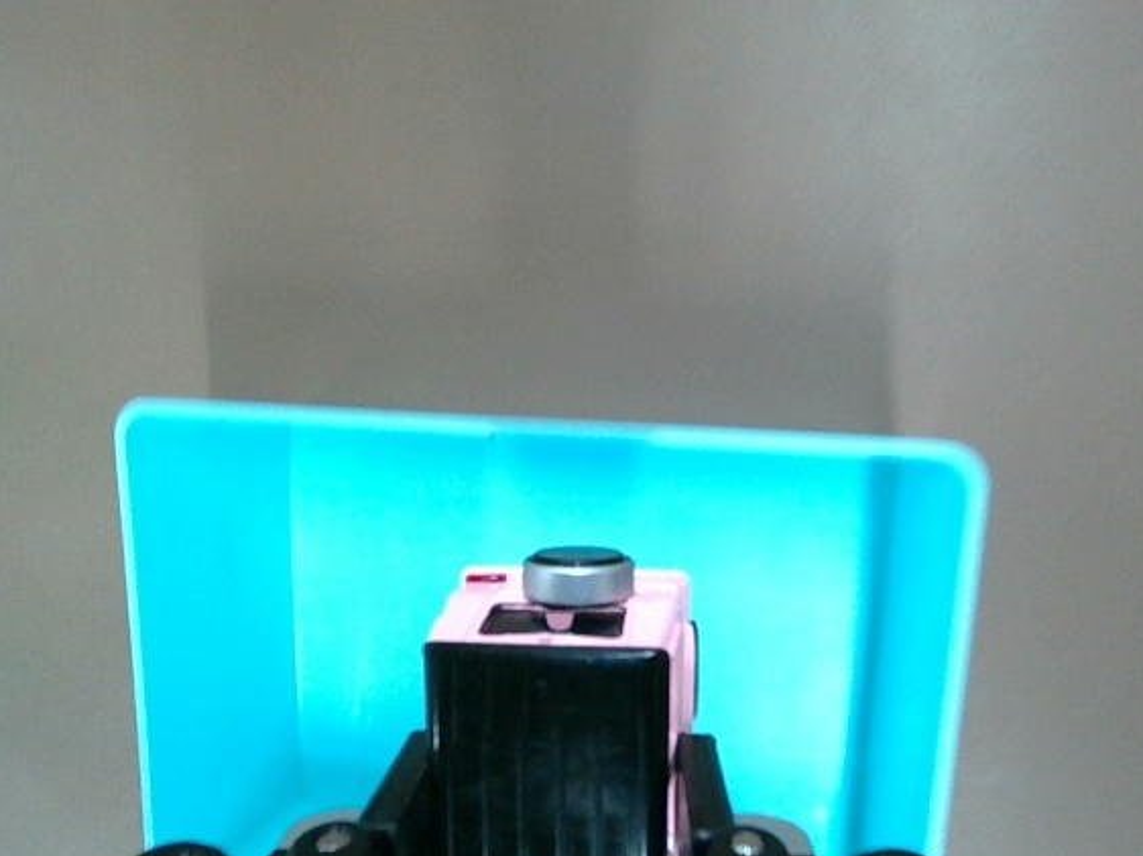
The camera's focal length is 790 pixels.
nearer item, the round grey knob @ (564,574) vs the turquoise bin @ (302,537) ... round grey knob
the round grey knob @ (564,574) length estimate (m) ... 0.020
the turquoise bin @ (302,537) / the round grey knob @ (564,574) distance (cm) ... 28.6
